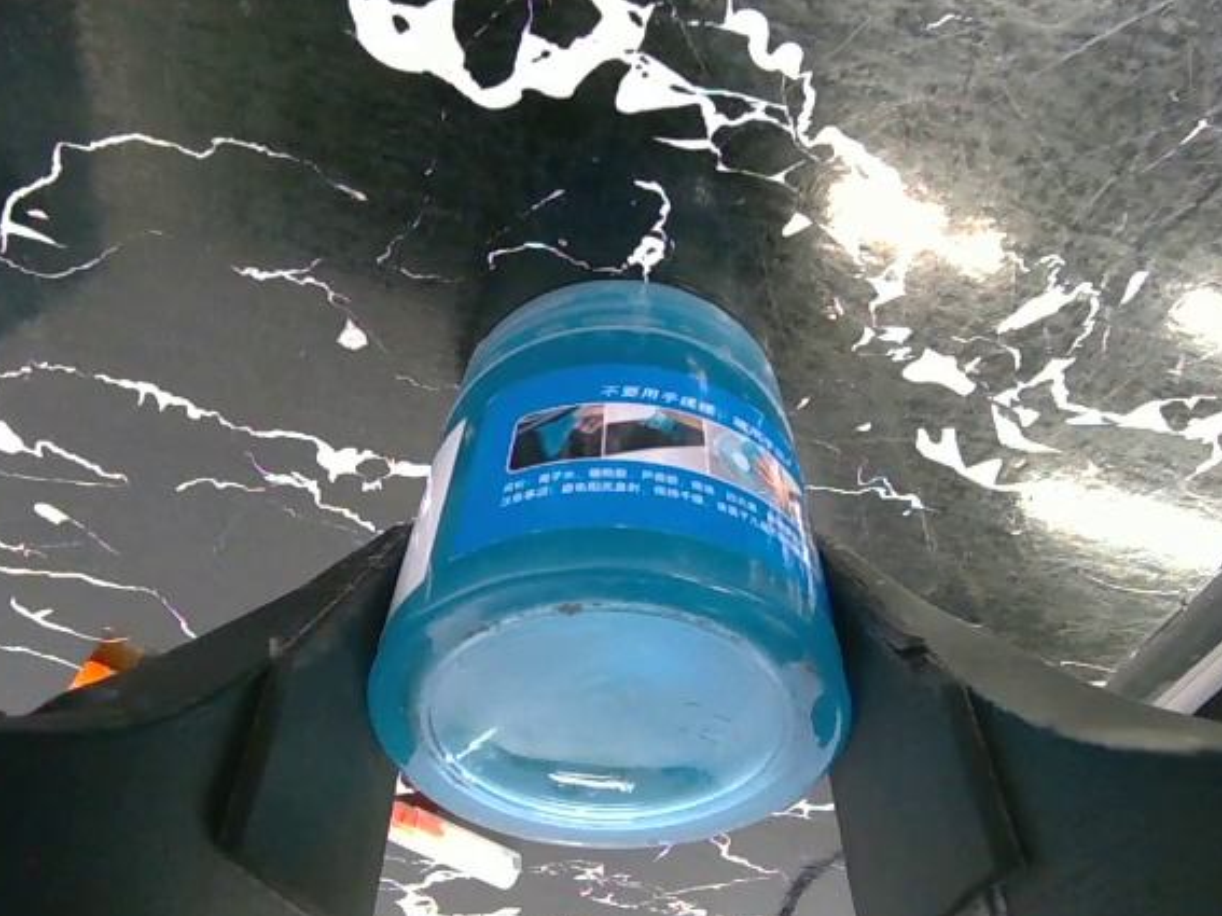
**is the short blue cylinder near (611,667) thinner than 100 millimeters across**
yes

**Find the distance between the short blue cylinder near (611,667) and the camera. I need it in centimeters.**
approximately 10.0 centimeters

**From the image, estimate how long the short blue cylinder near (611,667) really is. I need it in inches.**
approximately 3.4 inches

